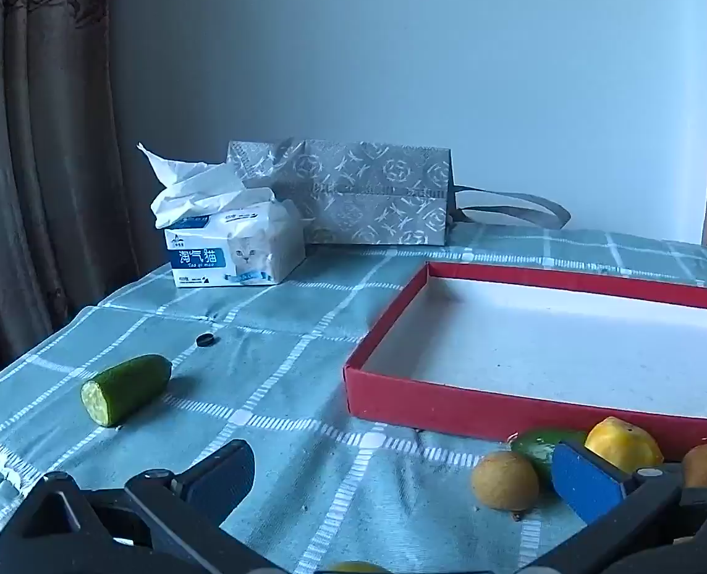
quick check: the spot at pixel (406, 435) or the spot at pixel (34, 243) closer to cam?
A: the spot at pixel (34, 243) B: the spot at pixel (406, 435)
B: the spot at pixel (406, 435)

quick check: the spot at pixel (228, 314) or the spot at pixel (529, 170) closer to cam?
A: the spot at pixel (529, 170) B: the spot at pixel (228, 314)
B: the spot at pixel (228, 314)

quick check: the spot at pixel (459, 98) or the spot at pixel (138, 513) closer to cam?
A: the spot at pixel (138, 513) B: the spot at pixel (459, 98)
A: the spot at pixel (138, 513)

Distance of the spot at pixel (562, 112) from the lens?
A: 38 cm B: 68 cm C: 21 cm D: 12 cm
B: 68 cm

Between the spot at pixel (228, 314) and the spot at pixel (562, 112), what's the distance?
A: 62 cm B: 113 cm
A: 62 cm

